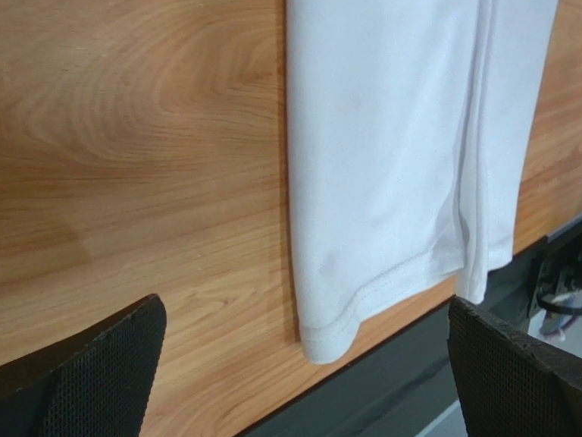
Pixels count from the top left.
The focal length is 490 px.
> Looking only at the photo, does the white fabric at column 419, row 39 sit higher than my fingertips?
Yes.
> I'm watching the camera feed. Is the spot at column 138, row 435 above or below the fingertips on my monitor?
The spot at column 138, row 435 appears below the fingertips in the image.
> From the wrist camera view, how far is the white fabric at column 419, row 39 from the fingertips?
Looks like 15.6 cm.
